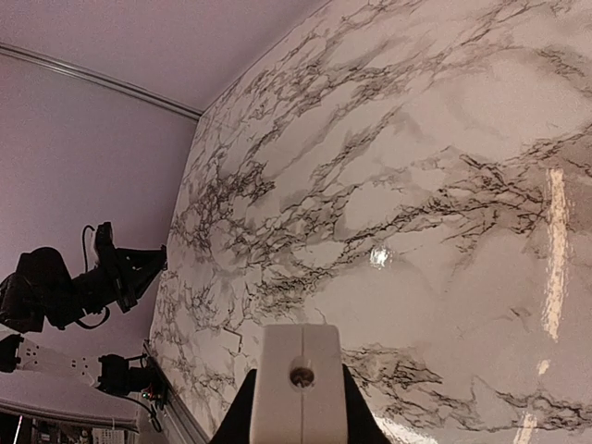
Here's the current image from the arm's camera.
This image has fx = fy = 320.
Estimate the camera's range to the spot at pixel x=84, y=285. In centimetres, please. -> Roughly 37.5 centimetres from the viewpoint.
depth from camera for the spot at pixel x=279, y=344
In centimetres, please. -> Depth: 7.2 centimetres.
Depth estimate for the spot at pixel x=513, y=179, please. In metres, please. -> Around 0.168 metres.
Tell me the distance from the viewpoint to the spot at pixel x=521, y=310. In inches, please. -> Around 5.7 inches.
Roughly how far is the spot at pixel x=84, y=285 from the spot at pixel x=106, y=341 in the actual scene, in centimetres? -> It comes to 54.2 centimetres.
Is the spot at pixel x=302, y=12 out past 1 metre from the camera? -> No.
